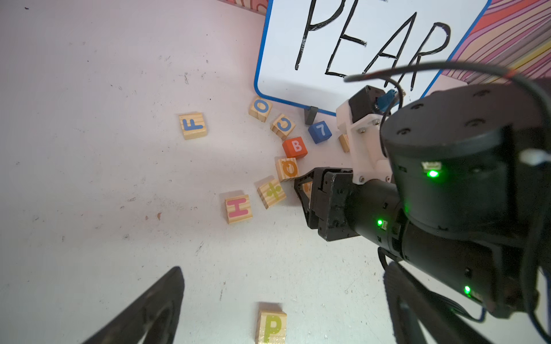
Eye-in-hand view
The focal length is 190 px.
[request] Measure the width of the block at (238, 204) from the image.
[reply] It's about 3 centimeters across.
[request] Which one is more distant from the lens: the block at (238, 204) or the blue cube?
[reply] The blue cube is further.
